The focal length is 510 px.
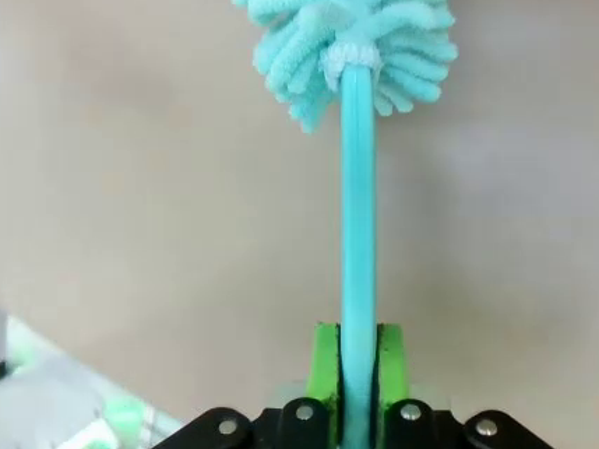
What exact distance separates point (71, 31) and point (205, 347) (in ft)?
0.894

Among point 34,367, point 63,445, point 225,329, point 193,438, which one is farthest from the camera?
point 34,367

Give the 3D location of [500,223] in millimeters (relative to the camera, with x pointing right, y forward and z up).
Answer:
(114, 271, 0)

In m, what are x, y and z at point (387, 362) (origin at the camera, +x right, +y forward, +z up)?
(0.022, 0.125, -0.036)

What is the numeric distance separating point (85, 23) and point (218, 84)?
0.143 m

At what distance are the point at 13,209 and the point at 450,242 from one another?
36.3 centimetres

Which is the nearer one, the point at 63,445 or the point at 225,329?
the point at 225,329

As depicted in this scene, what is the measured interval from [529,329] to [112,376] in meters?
0.309

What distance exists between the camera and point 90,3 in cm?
35.7

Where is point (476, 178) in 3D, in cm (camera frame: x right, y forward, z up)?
(10.1, 27.4, 2.6)

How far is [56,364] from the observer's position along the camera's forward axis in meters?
0.549

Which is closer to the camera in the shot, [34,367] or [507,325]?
[507,325]

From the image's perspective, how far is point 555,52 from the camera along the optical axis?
251 mm

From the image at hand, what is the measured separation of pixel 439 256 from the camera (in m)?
0.284

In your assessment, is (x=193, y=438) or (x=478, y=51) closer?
(x=193, y=438)

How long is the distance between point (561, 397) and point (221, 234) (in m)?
0.241

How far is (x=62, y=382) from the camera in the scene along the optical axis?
0.528 metres

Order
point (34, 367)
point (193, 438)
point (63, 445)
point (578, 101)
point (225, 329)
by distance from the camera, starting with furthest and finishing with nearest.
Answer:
point (34, 367)
point (63, 445)
point (225, 329)
point (578, 101)
point (193, 438)

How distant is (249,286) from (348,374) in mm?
205

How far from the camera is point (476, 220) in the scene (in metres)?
0.275

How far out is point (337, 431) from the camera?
118 millimetres

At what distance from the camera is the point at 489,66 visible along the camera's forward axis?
0.870 ft

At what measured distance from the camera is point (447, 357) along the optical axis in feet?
0.940
